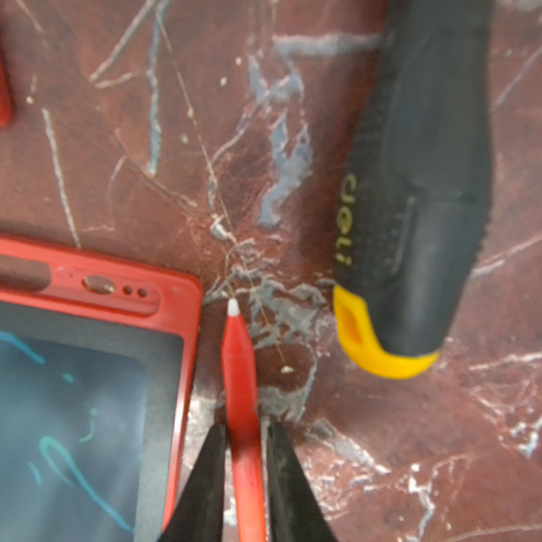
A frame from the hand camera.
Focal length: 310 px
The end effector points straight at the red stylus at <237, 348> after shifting 0.2 centimeters to the left and 3.1 centimeters up.
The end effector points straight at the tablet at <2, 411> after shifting 7.4 centimeters to the left and 0.9 centimeters up.
